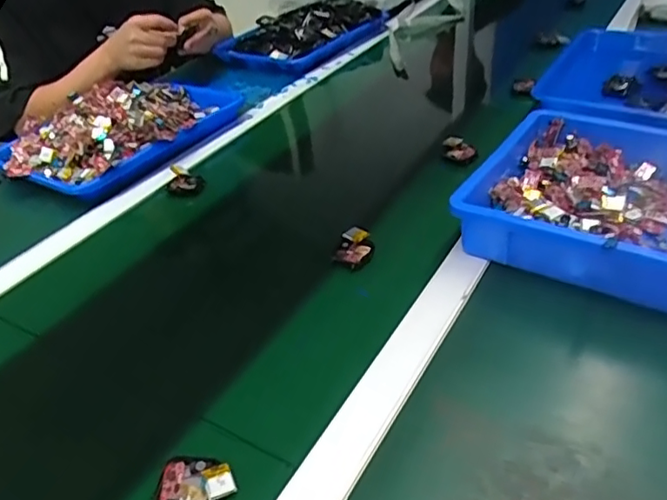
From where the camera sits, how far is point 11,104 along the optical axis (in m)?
1.031

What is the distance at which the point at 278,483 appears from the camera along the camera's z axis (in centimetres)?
41.1

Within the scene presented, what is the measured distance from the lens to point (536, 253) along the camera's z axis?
53.2cm

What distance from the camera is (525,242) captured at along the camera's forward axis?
531 mm

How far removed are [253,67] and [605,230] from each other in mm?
749

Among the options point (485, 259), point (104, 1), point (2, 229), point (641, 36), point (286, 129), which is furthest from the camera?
point (286, 129)

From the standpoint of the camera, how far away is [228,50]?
3.869 feet

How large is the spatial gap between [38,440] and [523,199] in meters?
0.705

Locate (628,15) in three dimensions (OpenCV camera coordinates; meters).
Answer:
(0.510, -0.407, 1.023)

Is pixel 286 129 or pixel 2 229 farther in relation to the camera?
pixel 286 129

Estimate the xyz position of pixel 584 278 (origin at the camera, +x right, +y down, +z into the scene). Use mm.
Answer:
(223, 25, 521)

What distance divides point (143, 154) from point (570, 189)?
534 millimetres

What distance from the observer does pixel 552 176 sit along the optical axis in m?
0.641

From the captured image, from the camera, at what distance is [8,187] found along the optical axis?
0.753 metres

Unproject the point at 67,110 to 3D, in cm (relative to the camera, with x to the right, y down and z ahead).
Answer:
(-39.4, -20.7, 85.6)

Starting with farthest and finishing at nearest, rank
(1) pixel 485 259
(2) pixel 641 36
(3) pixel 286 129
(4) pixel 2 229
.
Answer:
(3) pixel 286 129
(2) pixel 641 36
(4) pixel 2 229
(1) pixel 485 259

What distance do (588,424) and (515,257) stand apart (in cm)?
17.6

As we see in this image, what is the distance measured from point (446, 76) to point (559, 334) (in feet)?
4.631

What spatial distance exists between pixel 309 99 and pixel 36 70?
1310mm

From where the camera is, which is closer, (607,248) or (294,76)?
(607,248)

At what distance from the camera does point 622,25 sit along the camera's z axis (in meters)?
1.039

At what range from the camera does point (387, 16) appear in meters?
1.252

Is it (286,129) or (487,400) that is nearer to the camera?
(487,400)
